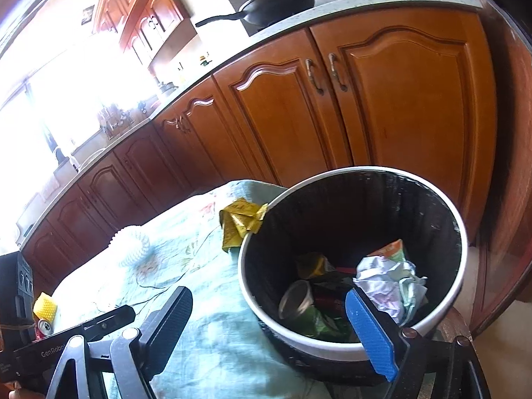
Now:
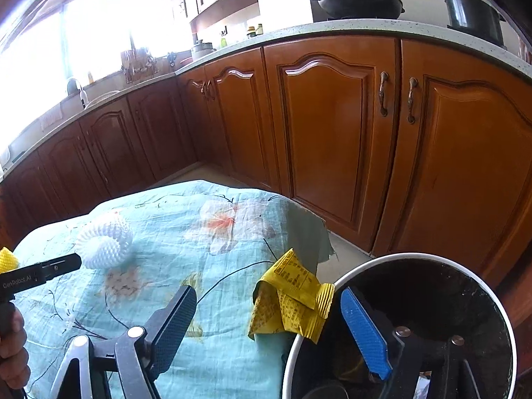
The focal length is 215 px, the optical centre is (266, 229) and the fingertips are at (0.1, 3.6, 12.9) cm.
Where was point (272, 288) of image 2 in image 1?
[229, 216]
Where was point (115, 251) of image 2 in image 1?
[139, 248]
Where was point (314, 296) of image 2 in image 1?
[254, 212]
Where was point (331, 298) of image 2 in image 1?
[266, 210]
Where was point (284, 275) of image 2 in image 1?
[234, 206]
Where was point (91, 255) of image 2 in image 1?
[122, 256]
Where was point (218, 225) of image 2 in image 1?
[205, 208]
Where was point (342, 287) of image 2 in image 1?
[278, 205]
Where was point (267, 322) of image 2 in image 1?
[233, 238]
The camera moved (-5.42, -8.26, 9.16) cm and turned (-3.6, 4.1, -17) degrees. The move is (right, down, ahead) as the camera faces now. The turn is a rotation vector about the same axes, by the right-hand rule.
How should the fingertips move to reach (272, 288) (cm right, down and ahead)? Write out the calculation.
Same point in image 1: (229, 216)
Lens distortion: small
Without the rotation = (229, 216) rotated by (3.6, -4.1, 17) degrees = (220, 189)
Shift in y = 189 - 288 = -99 px
Pixels from centre = 189 - 229 = -40 px
Depth = (focal length * move down - pixels from centre * move ahead) / shift = (215 * (-8.26) - (-40) * 9.16) / (-99) = (-1775.9 - (-366.4)) / (-99) = -1409.5 / (-99) = 14.2 cm
Right of the camera = (x - centre x) * depth / focal length = (272 - 266) * 14.2 / 215 = 0.4 cm
Down from the camera = (y - centre y) * depth / focal length = (288 - 229) * 14.2 / 215 = 3.9 cm
From the fingertips = (right, down, depth) - fingertips = (0.4, 3.9, 14.2) - (0.1, 3.6, 12.9) = (0.3, 0.3, 1.3) cm
Would the fingertips close on that exact spot? maybe
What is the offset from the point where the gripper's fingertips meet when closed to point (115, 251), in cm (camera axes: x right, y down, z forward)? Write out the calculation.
Same point in image 1: (139, 248)
Lens distortion: too large to triangulate
Depth by eye ~ 21.4 cm
Right of the camera ~ -18.5 cm
Down from the camera ~ 2.7 cm
From the fingertips = (right, down, depth) - fingertips = (-18.5, 2.7, 21.4) - (0.1, 3.6, 12.9) = (-18.6, -0.9, 8.5) cm
Would the fingertips close on that exact spot? no
